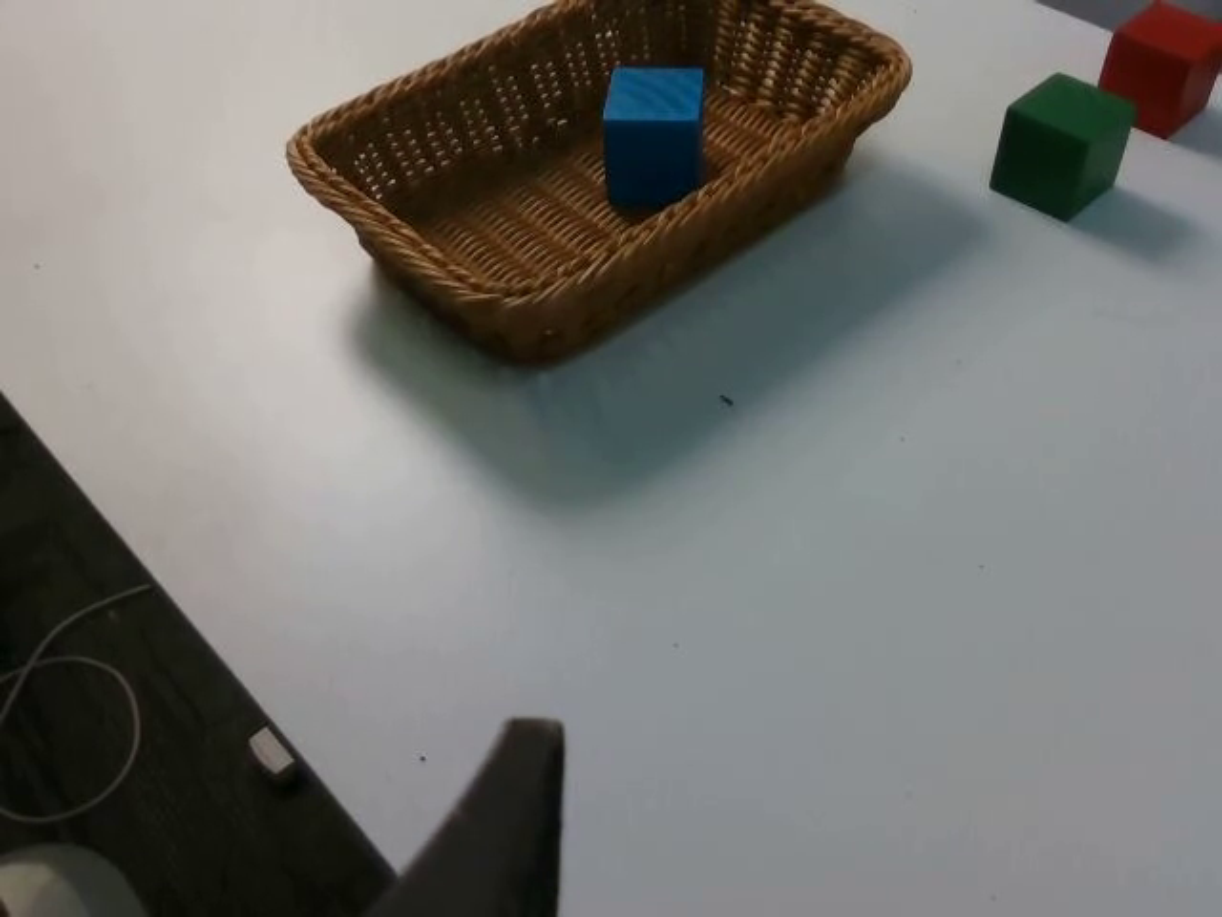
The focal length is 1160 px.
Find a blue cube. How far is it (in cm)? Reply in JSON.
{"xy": [653, 134], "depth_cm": 59.7}
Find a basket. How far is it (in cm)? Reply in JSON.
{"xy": [459, 277], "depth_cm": 51.4}
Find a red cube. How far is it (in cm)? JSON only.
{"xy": [1165, 63], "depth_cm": 65.3}
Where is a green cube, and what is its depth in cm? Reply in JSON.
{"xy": [1064, 144], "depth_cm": 60.2}
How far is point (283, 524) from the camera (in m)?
0.51
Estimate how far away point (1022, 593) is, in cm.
46.9
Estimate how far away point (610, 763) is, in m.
0.42
